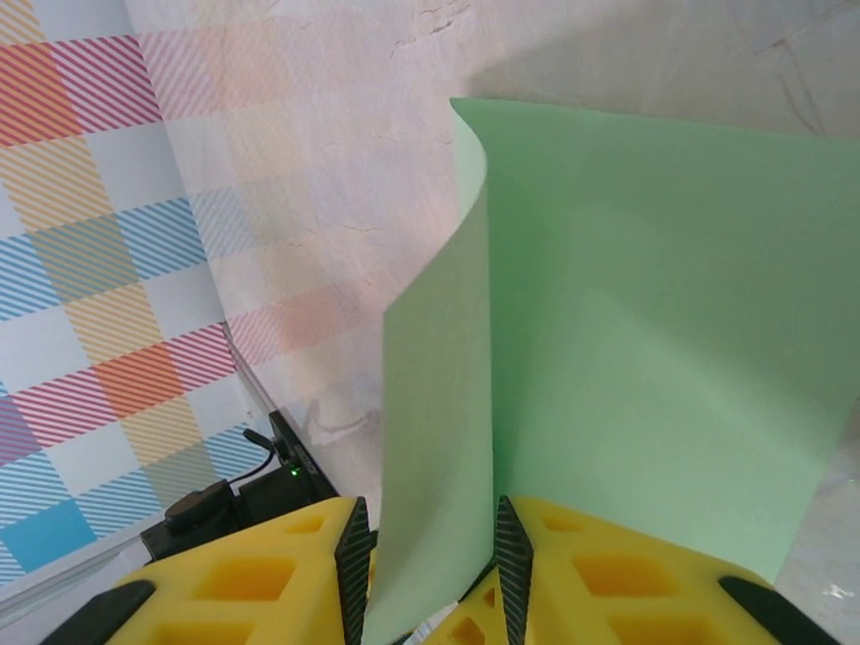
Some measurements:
1. Measured only along the gripper's pointing direction, how far away from the fingertips is the green sheet @ (676,261)? Give it in inches. Just the number.
1.0
2. Say the move that gets the fingers lined up with the green sheet @ (676,261). Give it in inches. Just the number. Use signs: + is left and down.
-1.8, -1.6
